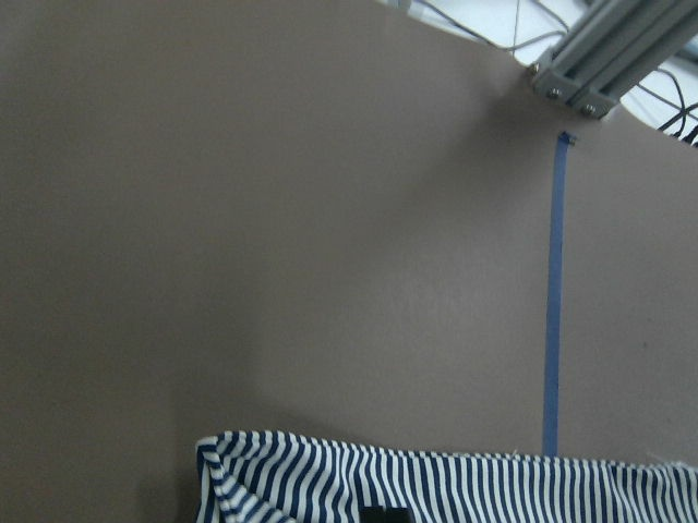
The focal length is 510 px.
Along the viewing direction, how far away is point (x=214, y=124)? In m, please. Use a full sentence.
The depth of point (x=214, y=124) is 0.318 m.
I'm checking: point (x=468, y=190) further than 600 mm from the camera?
No.
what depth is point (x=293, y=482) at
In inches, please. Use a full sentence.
From the lens, point (x=293, y=482) is about 9.7 in away.
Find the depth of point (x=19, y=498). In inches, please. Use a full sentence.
Relative to the camera, point (x=19, y=498) sits at a depth of 8.3 in.
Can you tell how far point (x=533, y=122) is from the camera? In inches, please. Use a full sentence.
The distance from the camera to point (x=533, y=122) is 16.5 in.
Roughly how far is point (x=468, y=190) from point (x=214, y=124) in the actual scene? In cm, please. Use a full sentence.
The straight-line distance between point (x=468, y=190) and point (x=214, y=124) is 18.1 cm.
